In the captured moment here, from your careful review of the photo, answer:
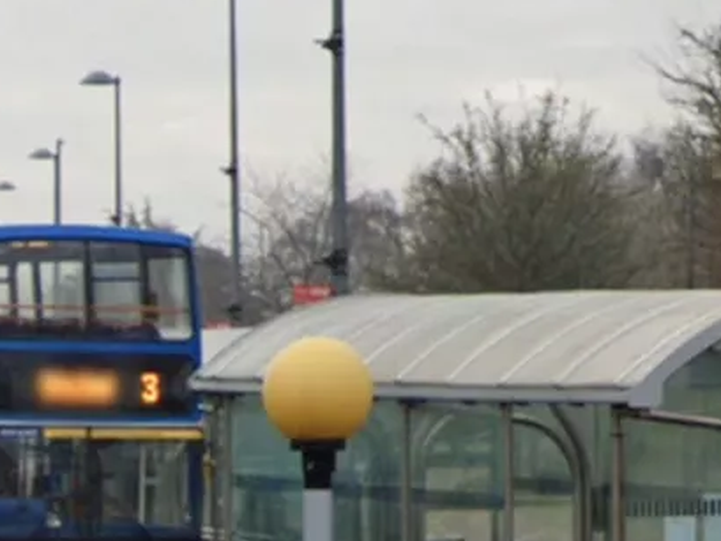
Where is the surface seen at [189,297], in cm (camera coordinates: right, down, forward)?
(-165, 26, 2708)

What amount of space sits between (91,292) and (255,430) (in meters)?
5.40

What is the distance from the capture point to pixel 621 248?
47990mm

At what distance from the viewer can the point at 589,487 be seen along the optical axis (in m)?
18.7

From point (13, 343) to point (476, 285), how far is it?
1964 centimetres

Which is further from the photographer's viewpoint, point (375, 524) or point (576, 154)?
point (576, 154)

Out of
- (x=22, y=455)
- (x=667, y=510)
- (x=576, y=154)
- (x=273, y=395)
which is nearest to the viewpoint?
(x=273, y=395)

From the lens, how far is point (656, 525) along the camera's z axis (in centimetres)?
1792

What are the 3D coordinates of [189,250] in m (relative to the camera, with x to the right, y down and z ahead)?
(-1.65, -0.20, 27.14)

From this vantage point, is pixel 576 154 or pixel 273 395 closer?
pixel 273 395

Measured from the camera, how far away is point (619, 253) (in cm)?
4798

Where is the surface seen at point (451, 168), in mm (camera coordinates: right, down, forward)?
(1614, -1811, 50383)

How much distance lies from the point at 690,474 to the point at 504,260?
88.8ft

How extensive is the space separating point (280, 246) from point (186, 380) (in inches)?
1925

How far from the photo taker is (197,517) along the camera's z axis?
26.8m

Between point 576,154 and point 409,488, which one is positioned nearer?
point 409,488

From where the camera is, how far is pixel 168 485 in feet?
87.5

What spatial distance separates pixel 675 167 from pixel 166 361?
2706 centimetres

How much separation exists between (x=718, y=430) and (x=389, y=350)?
2.74 meters

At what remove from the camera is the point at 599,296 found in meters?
19.0

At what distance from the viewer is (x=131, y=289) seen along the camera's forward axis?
26.7 meters

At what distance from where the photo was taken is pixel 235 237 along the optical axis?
4113 centimetres

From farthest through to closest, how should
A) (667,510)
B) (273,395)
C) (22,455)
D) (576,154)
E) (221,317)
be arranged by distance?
(221,317) > (576,154) > (22,455) > (667,510) > (273,395)
